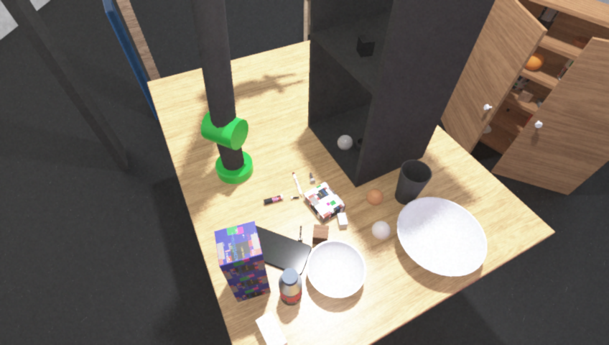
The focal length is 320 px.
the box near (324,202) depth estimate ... 781mm.
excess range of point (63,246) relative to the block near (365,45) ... 762mm.
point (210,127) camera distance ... 723mm.
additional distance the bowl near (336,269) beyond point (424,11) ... 191mm.
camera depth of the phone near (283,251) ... 721mm.
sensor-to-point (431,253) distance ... 726mm.
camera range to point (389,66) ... 563mm.
